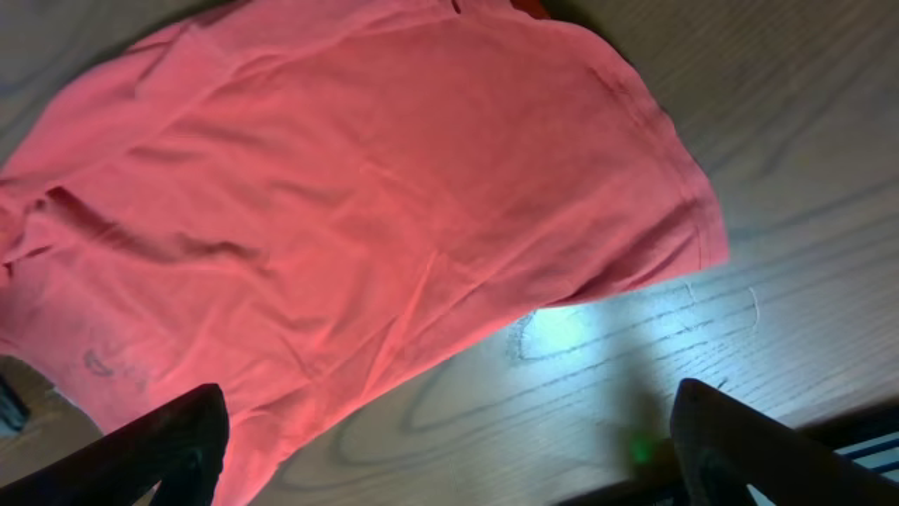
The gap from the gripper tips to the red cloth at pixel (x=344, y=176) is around 28.4 cm.
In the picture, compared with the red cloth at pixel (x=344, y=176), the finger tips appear lower.
